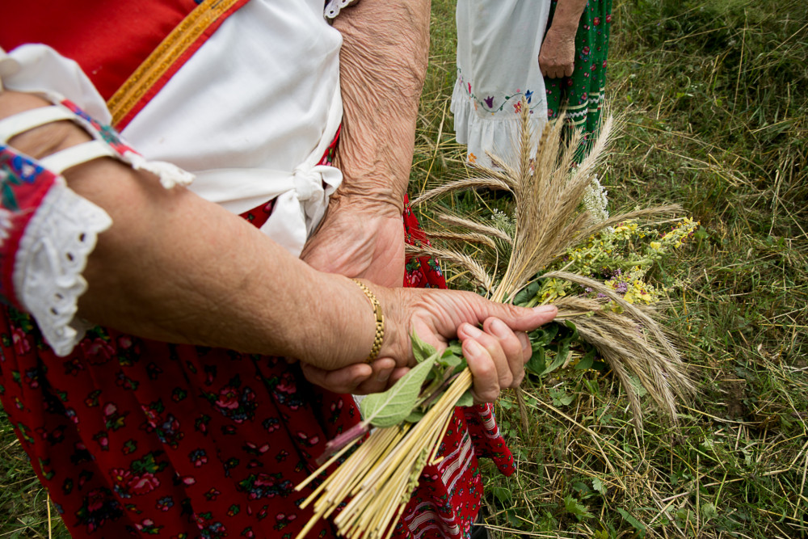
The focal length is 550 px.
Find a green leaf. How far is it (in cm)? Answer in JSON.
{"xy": [397, 397], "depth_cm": 44.0}
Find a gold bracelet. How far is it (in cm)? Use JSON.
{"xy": [377, 322], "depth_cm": 46.4}
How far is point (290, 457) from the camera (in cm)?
50.3
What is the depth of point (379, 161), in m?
0.586
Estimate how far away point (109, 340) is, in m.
0.409
